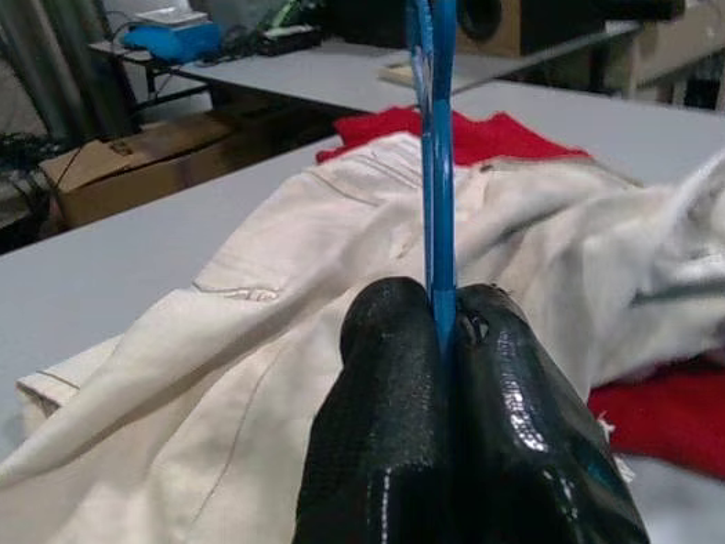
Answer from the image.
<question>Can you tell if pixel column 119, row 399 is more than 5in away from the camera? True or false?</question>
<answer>true</answer>
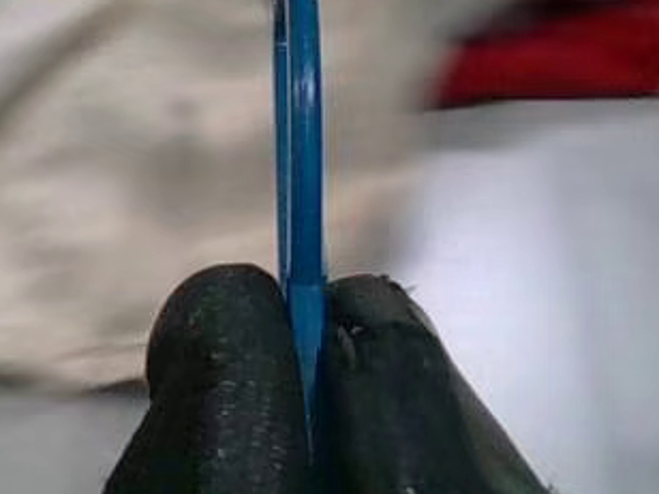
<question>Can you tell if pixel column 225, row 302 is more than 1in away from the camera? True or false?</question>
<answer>true</answer>
